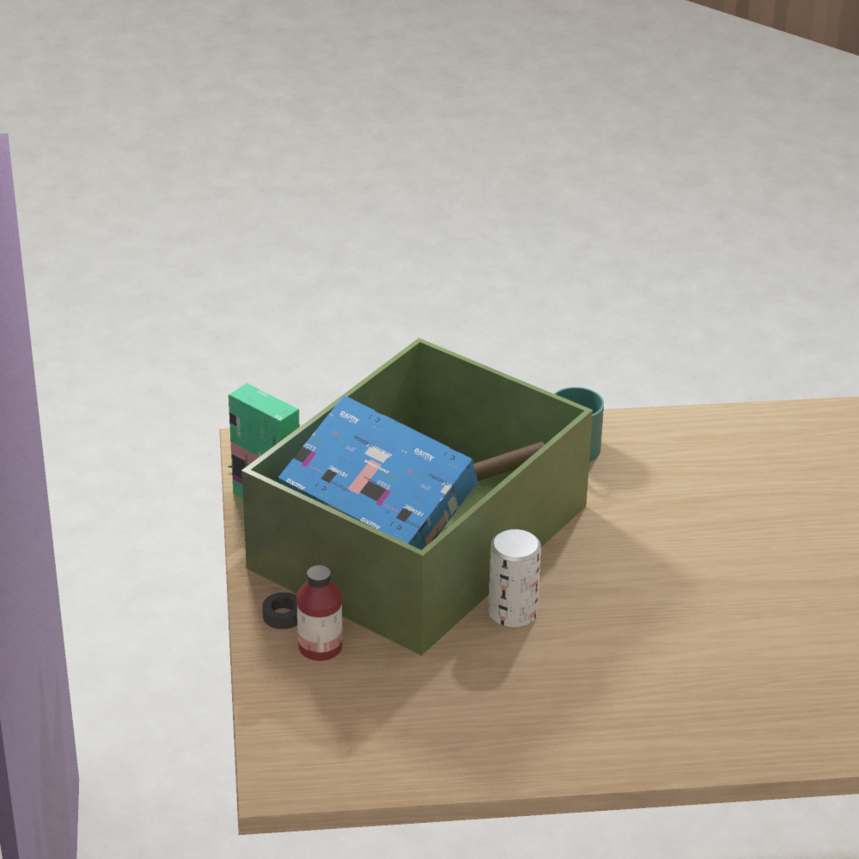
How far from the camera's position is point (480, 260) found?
5151 mm

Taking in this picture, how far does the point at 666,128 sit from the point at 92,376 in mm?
1709

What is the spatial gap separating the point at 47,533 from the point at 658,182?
2446 mm

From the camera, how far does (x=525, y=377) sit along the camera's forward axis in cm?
477.6

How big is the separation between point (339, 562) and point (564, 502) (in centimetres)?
36.9

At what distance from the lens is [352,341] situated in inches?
192.09

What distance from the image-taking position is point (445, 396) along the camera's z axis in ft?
10.857

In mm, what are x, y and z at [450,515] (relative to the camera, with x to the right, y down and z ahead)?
(28, 115, 3028)

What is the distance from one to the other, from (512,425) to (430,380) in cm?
14.6

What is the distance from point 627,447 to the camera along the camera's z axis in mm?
3369

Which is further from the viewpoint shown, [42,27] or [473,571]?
[42,27]

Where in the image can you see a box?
(381, 473)

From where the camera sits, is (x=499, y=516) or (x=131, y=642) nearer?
(x=499, y=516)

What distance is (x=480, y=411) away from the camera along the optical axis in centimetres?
327.9

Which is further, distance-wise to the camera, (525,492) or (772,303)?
(772,303)

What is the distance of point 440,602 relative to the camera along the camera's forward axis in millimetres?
2980

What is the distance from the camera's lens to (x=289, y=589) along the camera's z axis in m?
3.096

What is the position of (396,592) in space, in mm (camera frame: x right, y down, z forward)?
(-43, 212, 2959)
